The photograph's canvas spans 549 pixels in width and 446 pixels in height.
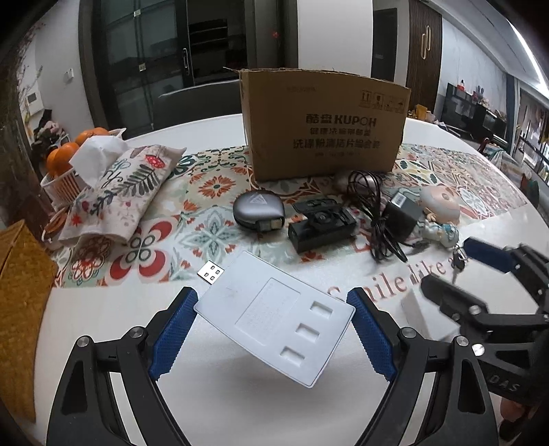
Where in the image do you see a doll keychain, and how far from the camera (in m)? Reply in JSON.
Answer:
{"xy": [441, 214], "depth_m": 0.206}

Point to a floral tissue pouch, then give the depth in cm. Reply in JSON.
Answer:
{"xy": [120, 192], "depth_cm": 20.2}

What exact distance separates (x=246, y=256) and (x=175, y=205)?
0.614 ft

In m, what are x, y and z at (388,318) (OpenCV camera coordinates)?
(0.053, 0.039, 0.080)

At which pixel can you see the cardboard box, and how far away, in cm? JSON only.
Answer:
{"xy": [324, 127], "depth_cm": 22.9}

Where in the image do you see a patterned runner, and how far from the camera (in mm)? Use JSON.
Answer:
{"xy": [206, 192], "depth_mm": 277}

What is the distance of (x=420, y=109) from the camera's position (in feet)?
5.874

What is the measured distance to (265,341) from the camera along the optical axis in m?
0.090

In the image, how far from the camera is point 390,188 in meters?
0.274

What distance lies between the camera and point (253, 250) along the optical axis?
8.01 inches

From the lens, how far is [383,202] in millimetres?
251

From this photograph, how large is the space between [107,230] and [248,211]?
15.8cm

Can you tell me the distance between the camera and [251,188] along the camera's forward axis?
0.906 feet

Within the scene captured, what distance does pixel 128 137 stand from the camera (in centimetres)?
128.7

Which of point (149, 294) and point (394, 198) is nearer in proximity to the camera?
point (149, 294)

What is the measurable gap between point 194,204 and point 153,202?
0.232 feet

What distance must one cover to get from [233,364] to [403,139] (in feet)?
1.967

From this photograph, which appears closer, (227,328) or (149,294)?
(227,328)

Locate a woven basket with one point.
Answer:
[21,285]

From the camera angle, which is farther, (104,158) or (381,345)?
(104,158)

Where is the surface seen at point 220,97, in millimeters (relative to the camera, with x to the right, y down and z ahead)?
(-177, -465, 600)

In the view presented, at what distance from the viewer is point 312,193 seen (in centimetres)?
26.5

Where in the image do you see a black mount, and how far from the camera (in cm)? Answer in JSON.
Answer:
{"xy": [321, 228], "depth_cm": 18.9}
